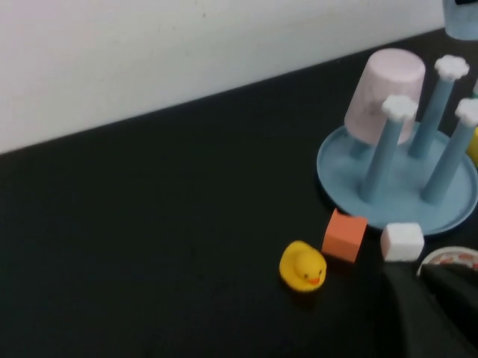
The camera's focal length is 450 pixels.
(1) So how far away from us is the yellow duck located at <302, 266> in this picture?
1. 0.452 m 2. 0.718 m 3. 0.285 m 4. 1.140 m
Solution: 1
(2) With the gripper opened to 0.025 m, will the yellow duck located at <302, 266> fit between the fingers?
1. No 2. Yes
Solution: 1
